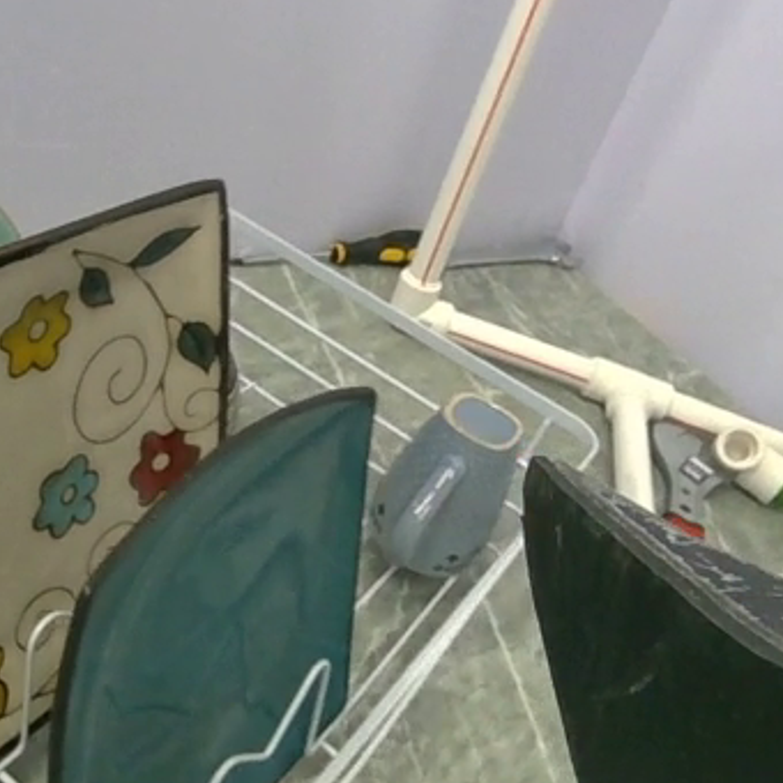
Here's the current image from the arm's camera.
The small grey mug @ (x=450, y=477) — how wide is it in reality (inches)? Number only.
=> 2.5
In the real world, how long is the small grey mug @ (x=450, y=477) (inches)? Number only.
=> 3.9
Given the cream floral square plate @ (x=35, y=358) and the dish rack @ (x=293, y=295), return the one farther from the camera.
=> dish rack
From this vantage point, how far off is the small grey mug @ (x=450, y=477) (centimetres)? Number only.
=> 51.5
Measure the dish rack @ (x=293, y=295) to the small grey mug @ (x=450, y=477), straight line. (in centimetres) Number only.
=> 32.3
